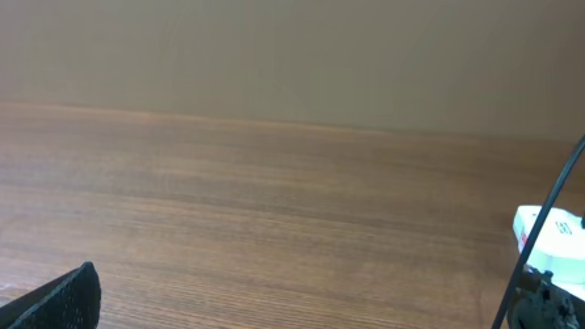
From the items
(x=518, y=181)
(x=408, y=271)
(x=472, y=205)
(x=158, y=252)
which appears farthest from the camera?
(x=518, y=181)

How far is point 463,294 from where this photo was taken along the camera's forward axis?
1.133ft

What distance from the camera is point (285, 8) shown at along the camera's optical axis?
56.5 cm

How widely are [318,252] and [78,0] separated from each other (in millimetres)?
522

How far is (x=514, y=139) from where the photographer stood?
1.940 feet

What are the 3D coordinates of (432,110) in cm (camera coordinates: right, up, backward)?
(19.9, 7.7, -59.5)

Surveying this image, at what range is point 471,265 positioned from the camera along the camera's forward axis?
374mm

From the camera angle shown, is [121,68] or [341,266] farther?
[121,68]

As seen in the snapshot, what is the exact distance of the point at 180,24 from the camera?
0.61 metres

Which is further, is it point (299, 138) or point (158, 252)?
point (299, 138)

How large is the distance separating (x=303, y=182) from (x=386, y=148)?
0.14 meters

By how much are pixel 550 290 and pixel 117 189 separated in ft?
1.56

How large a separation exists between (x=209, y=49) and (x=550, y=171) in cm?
48.5

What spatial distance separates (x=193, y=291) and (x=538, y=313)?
30.4 centimetres

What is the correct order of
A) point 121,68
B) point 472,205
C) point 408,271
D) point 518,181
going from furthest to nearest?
point 121,68 → point 518,181 → point 472,205 → point 408,271

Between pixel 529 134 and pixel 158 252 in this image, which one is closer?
pixel 158 252

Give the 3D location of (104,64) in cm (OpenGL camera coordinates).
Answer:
(-29.5, 15.7, -66.5)

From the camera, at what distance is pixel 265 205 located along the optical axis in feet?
1.50

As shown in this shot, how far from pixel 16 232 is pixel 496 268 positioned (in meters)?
0.45

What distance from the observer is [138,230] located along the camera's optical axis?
0.42m

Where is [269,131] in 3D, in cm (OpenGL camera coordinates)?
(-3.3, 4.8, -61.9)

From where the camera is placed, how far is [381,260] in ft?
1.25

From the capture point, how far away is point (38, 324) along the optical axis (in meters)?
0.08
